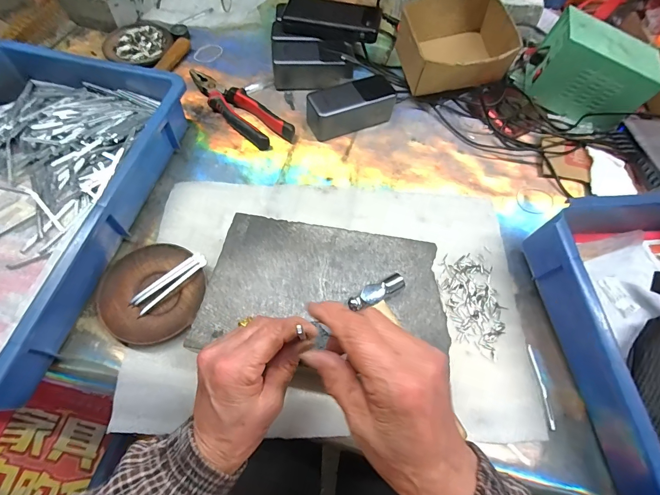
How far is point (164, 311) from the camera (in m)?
0.386
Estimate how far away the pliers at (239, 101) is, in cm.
53.5
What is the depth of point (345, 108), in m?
0.496
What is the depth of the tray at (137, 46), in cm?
60.0
